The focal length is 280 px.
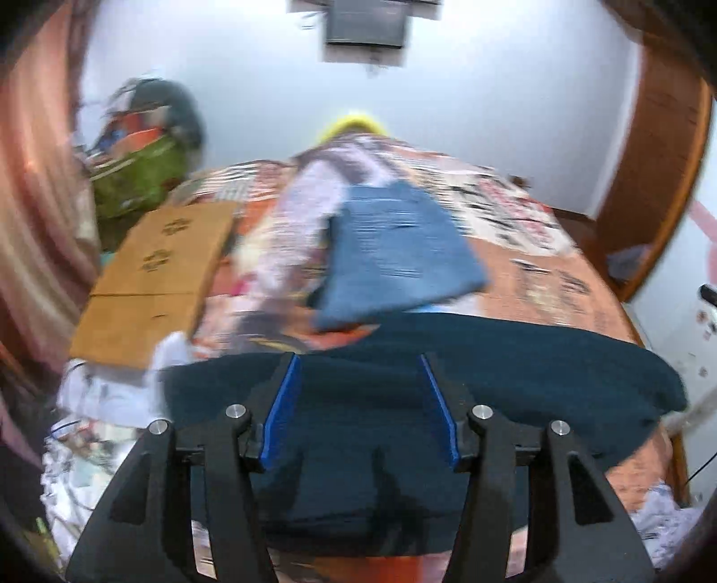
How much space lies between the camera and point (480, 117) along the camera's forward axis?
4.205ft

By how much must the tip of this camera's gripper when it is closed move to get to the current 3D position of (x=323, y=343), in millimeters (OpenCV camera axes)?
(-46, 34, 218)

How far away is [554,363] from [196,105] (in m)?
1.752

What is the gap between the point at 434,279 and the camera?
14.46 inches

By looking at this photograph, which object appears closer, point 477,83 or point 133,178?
point 133,178

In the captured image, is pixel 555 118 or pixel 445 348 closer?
pixel 445 348

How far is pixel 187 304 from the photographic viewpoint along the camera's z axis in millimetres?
435

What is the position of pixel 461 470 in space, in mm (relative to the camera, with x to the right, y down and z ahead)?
(27, 49, 59)

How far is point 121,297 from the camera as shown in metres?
0.424

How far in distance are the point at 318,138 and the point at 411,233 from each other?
1.212 m

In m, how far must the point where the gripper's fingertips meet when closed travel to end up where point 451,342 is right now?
0.185

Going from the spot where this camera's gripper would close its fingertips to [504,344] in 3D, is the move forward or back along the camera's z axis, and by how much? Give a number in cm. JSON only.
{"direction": "forward", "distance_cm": 14.9}

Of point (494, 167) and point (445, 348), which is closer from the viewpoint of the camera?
point (445, 348)

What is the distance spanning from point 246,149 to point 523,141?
171.8 centimetres

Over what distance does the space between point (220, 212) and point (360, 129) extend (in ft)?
3.326

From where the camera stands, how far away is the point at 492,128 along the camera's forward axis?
1332 mm

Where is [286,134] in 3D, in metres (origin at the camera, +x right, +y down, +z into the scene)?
(-0.399, -0.846, 1.299)

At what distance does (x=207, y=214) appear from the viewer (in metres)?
0.638

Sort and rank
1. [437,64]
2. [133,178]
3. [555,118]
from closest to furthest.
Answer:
[133,178], [437,64], [555,118]

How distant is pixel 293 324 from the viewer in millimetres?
371

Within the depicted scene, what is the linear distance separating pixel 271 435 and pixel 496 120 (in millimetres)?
1829

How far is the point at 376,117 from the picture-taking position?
128.2 centimetres

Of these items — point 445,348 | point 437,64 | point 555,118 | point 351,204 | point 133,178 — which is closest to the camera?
point 445,348

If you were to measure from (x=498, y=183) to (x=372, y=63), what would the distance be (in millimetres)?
984

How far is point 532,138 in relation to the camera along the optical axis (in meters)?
1.357

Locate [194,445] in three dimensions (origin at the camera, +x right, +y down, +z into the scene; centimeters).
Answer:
(-4.6, 4.3, 5.8)

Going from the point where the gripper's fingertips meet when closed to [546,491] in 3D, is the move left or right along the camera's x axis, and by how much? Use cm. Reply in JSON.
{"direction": "right", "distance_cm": 4.8}
